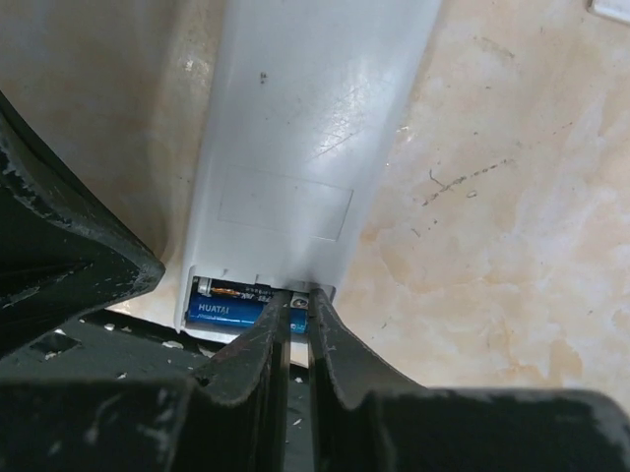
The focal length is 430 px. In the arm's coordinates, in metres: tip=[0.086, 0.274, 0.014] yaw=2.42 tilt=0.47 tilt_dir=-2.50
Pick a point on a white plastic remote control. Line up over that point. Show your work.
White plastic remote control: at (305, 147)
Where the gripper would land: (295, 281)
Gap right in the picture ≈ 0.001 m
Gap up in the picture ≈ 0.054 m
Picture right, in the arm's axes = (cos(yaw), sin(yaw)) = (cos(2.42), sin(2.42)) = (-0.751, 0.661)
Picture up, in the arm's axes = (-sin(yaw), cos(yaw)) = (-0.661, -0.751)
Move = gap right * picture right + gap up * picture up = 0.001 * (-0.751, 0.661) + 0.054 * (-0.661, -0.751) = (-0.036, -0.040) m
Target = tip + move = (0.086, 0.274) + (-0.036, -0.040) = (0.050, 0.234) m
Distance to move = sqrt((-0.036)^2 + (-0.040)^2) = 0.054 m
Lined up to begin with (within 0.02 m)? 0.054 >= 0.02, so no
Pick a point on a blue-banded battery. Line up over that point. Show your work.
Blue-banded battery: at (230, 313)
Where the gripper would land: (295, 281)
Gap right in the picture ≈ -0.024 m
Gap up in the picture ≈ -0.003 m
Picture right, in the arm's axes = (cos(yaw), sin(yaw)) = (cos(2.42), sin(2.42)) = (-0.751, 0.661)
Picture up, in the arm's axes = (-sin(yaw), cos(yaw)) = (-0.661, -0.751)
Move = gap right * picture right + gap up * picture up = -0.024 * (-0.751, 0.661) + (-0.003) * (-0.661, -0.751) = (0.020, -0.014) m
Target = tip + move = (0.086, 0.274) + (0.020, -0.014) = (0.106, 0.260) m
Distance to move = sqrt(0.020^2 + (-0.014)^2) = 0.024 m
Lined up to begin with (within 0.02 m)? 0.024 >= 0.02, so no
